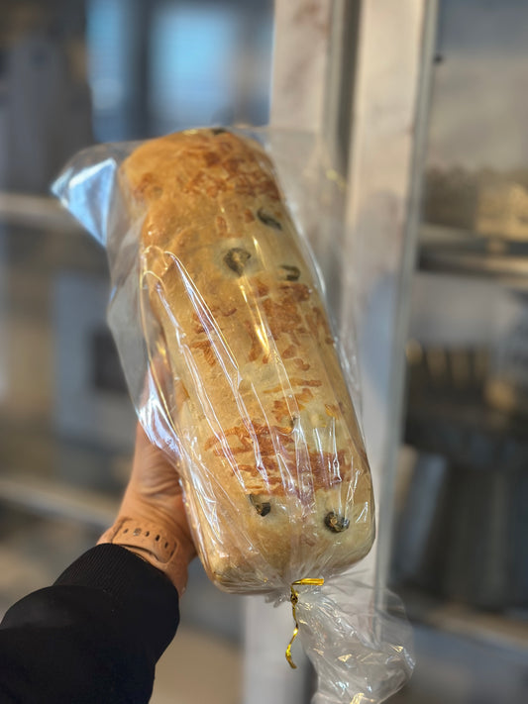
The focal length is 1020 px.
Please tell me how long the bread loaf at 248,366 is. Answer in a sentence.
Measured along its longest side, the bread loaf at 248,366 is about 28 centimeters.
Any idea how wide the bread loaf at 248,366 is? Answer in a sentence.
The estimated width of the bread loaf at 248,366 is 11 centimeters.
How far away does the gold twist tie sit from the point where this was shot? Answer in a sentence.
The gold twist tie lies at roughly 63 centimeters from the camera.
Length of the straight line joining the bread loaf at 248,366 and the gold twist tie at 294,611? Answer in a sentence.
Measured in 3D, the distance from the bread loaf at 248,366 to the gold twist tie at 294,611 is 15 centimeters.
